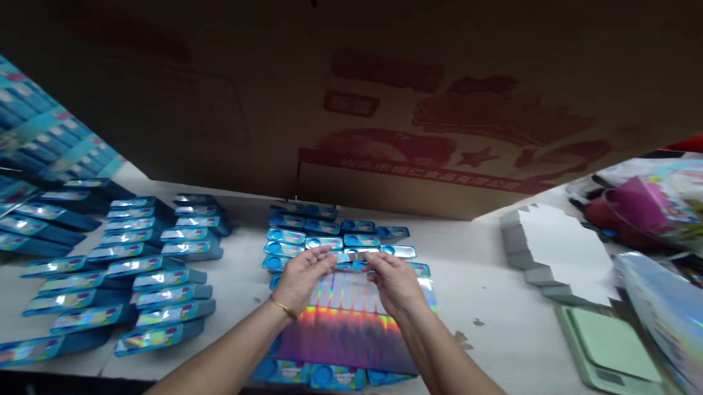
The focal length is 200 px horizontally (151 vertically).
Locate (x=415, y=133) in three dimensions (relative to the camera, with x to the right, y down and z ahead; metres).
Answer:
(0.101, -0.137, 0.331)

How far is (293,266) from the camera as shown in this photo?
30.1cm

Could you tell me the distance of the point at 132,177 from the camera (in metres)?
0.52

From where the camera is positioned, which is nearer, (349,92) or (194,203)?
(349,92)

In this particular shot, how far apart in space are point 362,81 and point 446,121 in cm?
14.6

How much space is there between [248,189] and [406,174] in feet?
1.53

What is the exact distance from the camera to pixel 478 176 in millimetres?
452

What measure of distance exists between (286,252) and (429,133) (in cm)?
39.3

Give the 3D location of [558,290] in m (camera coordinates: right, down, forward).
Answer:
(0.498, 0.296, 0.575)

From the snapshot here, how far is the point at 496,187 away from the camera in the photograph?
1.594 feet

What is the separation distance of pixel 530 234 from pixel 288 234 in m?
0.66

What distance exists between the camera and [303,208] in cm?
48.2

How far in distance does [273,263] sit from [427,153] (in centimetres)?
40.5

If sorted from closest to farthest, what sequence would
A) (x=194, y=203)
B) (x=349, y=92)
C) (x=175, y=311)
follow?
(x=349, y=92) < (x=175, y=311) < (x=194, y=203)

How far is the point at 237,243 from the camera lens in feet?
1.58

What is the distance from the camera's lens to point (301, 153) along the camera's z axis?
1.247 ft

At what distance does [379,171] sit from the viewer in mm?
431

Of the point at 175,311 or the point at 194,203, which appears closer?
the point at 175,311

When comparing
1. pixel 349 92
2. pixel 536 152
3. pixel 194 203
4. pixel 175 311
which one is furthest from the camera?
pixel 194 203

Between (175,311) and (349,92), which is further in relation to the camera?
(175,311)

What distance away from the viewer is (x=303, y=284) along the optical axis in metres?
0.28

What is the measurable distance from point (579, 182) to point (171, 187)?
1.57 metres

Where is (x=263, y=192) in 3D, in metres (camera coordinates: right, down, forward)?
(-0.287, -0.024, 0.622)
